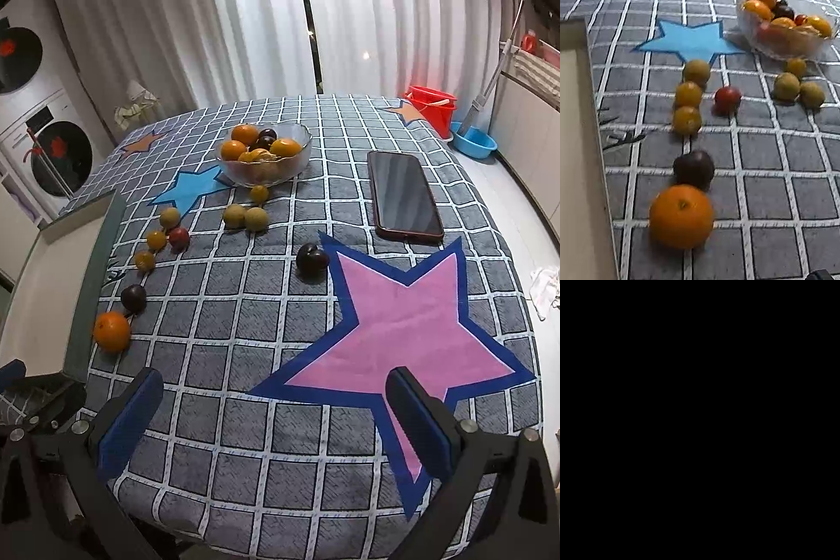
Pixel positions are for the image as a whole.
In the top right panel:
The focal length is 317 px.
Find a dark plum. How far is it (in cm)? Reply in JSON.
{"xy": [694, 167], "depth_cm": 21.1}
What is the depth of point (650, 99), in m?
0.273
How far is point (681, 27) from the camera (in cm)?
35.3
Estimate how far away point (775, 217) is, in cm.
21.1
